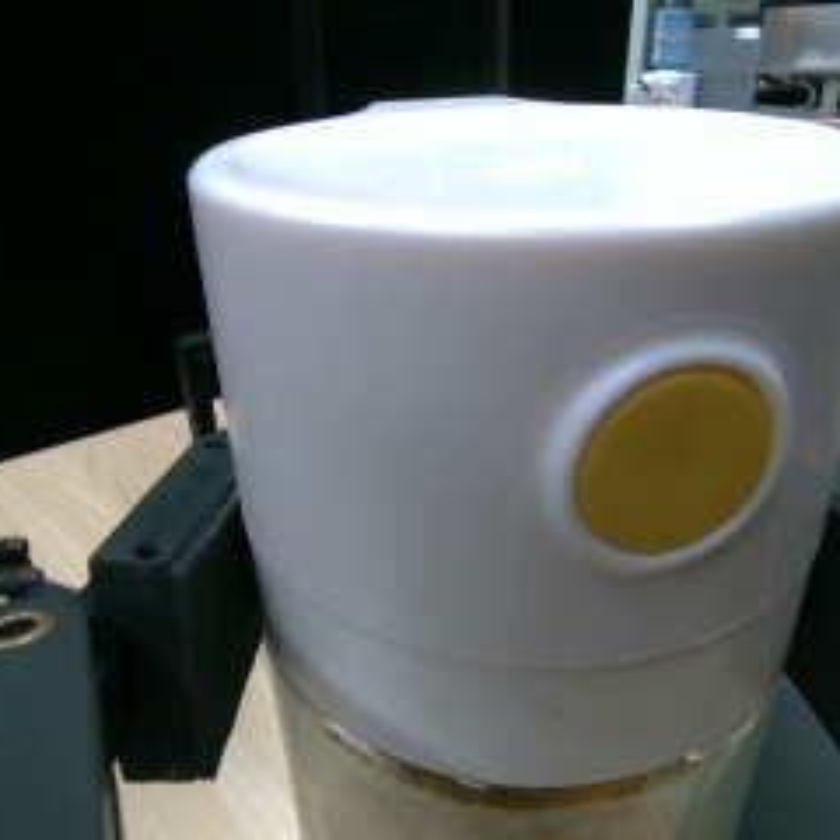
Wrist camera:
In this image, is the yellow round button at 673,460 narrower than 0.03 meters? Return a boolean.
True
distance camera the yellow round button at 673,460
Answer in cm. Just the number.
5.0
